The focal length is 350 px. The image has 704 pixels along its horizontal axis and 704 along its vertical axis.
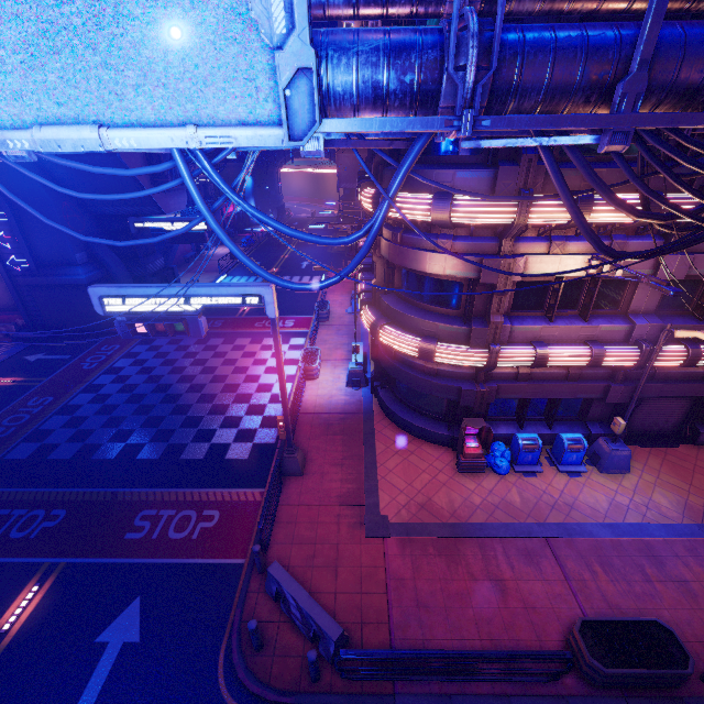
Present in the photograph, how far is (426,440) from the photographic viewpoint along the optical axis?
14.7m

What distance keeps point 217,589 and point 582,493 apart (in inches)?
481

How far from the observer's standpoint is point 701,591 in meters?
9.51

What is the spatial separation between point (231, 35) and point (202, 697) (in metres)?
12.4

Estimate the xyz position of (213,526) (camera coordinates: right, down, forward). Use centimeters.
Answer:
(-455, 575, 1160)

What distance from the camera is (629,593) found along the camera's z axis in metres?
9.48

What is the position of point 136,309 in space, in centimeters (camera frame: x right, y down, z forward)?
(-635, -125, 1040)

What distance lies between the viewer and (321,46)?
548 centimetres

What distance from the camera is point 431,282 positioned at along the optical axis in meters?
12.5

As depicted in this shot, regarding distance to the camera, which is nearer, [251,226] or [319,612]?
[319,612]

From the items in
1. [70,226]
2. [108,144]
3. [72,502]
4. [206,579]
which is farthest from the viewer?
[70,226]

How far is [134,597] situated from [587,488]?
1475cm

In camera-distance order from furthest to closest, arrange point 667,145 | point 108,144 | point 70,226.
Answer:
point 70,226, point 667,145, point 108,144

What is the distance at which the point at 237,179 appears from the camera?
7676 millimetres

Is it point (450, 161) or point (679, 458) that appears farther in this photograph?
point (679, 458)

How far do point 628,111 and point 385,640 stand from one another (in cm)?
1183

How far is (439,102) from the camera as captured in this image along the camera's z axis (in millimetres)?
5809

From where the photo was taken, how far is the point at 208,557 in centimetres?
1070

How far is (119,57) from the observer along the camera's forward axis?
468 cm

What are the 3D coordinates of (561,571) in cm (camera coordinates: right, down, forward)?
(596, 624, 1001)

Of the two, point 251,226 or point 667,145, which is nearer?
point 667,145

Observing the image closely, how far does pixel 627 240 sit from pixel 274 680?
15179mm

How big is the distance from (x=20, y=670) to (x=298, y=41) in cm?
1411
